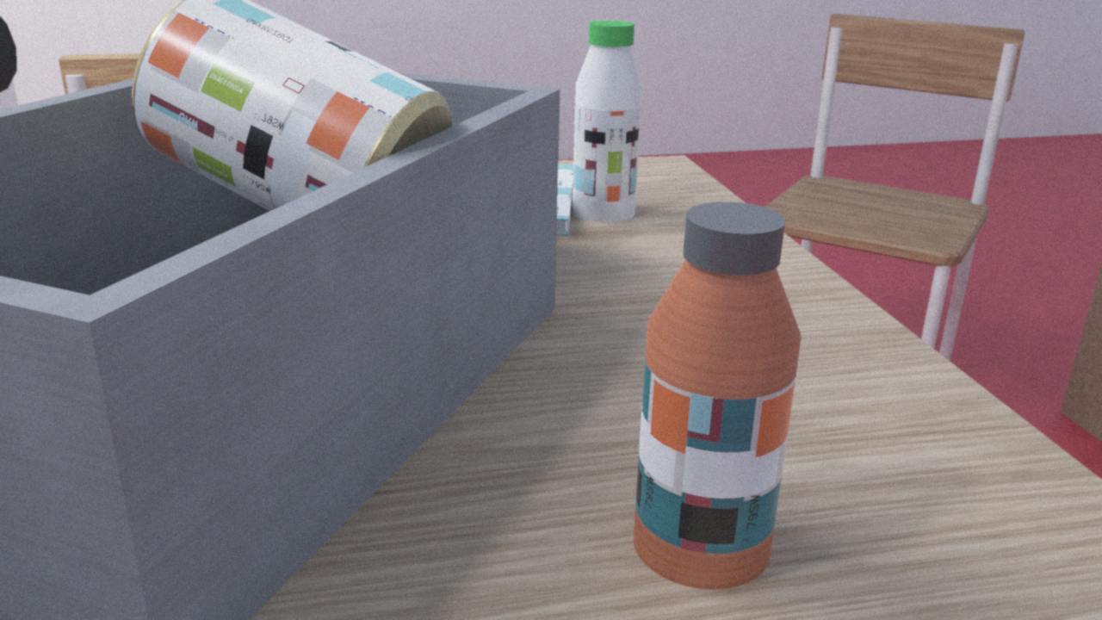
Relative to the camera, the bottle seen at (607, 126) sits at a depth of 24.9 inches.
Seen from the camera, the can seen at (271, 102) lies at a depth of 14.1 inches.
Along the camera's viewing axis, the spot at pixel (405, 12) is 149.2 inches out.
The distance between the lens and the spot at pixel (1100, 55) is 183.3 inches.
